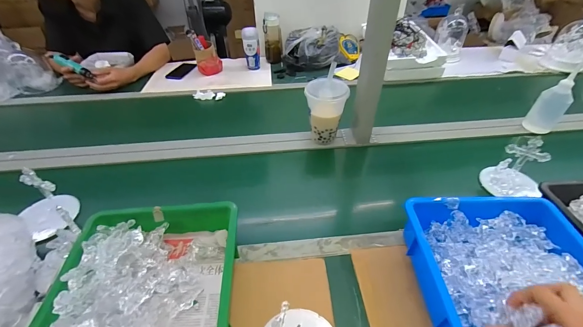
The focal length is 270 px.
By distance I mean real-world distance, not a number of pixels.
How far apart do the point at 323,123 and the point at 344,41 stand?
681 mm

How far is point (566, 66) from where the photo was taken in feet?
3.967

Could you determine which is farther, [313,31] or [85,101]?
[313,31]

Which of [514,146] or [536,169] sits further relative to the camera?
[536,169]

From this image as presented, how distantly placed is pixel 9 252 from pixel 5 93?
0.792 meters

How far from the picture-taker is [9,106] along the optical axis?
98.9 cm

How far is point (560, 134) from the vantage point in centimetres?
143.3

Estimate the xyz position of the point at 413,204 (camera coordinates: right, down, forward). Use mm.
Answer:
(235, 80, 528)

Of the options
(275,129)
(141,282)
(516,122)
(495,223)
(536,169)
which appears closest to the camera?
(141,282)

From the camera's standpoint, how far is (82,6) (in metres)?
1.067

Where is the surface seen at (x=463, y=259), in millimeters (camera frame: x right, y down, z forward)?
(293, 163, 469)

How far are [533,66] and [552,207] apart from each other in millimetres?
1068

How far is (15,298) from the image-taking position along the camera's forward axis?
44.8cm

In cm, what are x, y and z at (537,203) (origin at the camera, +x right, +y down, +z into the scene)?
(45.7, 7.4, 51.0)

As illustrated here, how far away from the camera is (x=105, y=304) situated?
1.433 ft

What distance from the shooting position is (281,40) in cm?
121.4

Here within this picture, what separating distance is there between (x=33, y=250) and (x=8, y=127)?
0.894 metres

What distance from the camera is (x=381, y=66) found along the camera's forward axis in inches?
25.37

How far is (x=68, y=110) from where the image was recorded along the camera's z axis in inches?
36.45

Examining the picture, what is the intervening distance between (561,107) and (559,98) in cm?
2.9

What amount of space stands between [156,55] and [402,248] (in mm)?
1159

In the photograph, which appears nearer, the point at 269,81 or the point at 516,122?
the point at 516,122

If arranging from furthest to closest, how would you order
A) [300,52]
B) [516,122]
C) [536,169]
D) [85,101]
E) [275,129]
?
1. [536,169]
2. [275,129]
3. [300,52]
4. [85,101]
5. [516,122]
